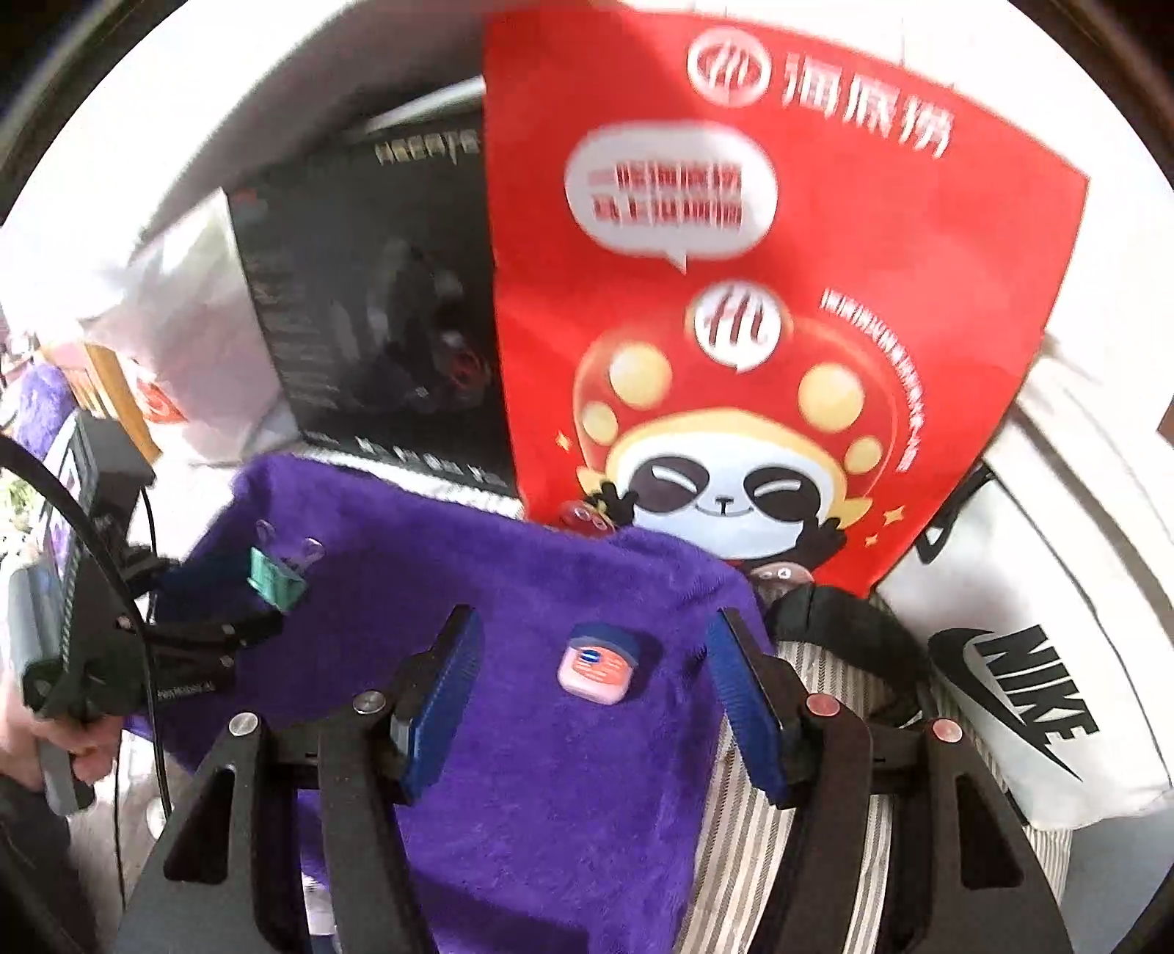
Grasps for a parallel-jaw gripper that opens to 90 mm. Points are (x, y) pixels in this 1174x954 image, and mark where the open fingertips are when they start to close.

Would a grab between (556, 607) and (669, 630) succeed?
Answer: No

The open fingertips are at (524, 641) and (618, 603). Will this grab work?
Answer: No

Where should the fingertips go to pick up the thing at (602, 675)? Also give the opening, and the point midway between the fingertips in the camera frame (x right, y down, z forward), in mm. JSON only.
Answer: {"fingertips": [[544, 655], [656, 677]], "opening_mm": 57, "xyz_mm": [2, 84, 214]}

